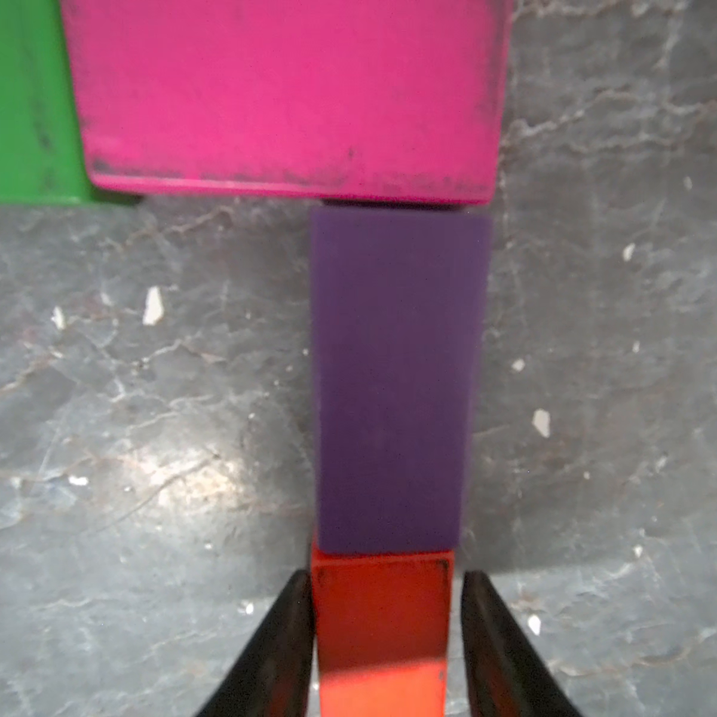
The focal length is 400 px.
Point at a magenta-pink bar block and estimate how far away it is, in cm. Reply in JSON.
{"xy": [290, 98], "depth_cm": 5.7}
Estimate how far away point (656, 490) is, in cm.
10.0
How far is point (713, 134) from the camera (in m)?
0.08
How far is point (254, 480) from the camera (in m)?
0.09
